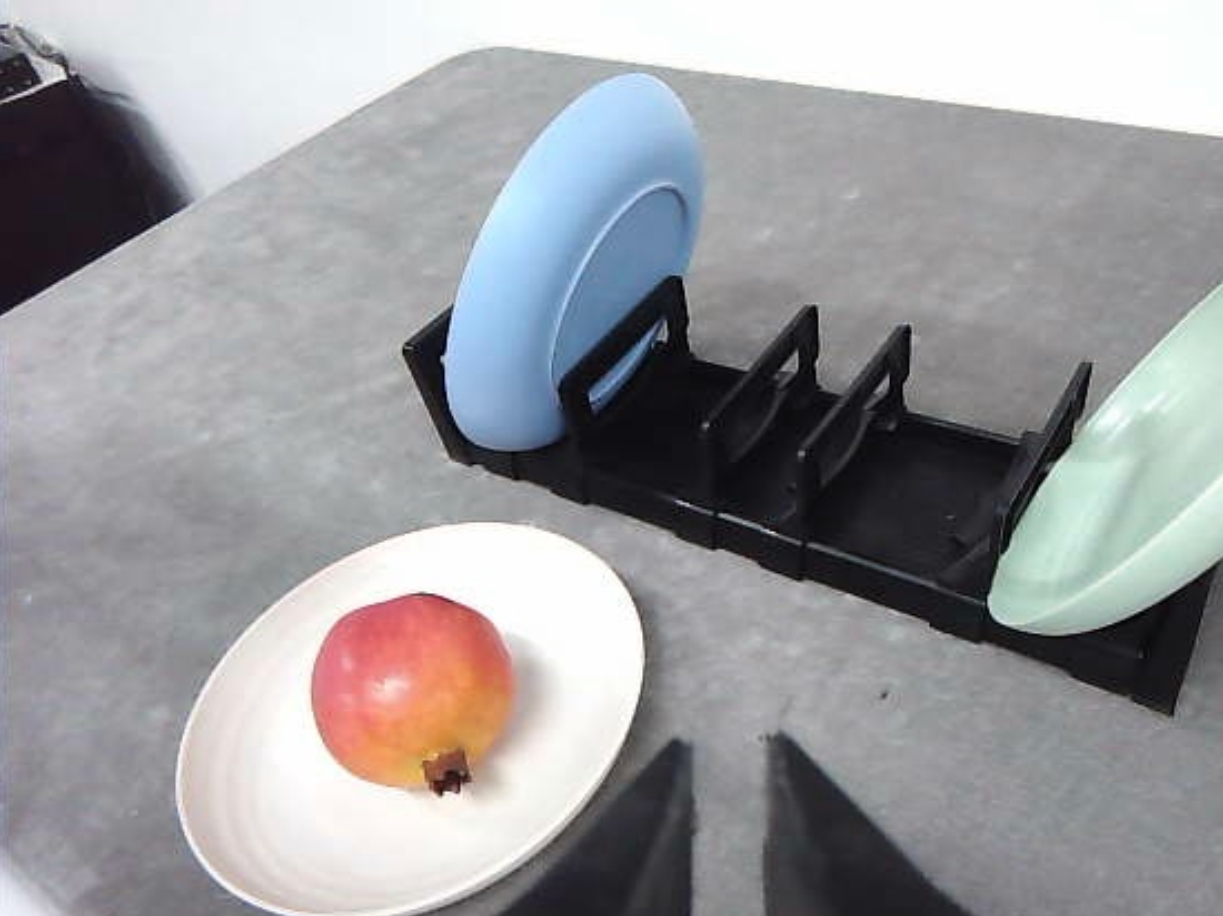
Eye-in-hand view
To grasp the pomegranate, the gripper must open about 3 inches.
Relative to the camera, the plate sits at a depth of 18 inches.
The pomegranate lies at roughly 15 inches from the camera.
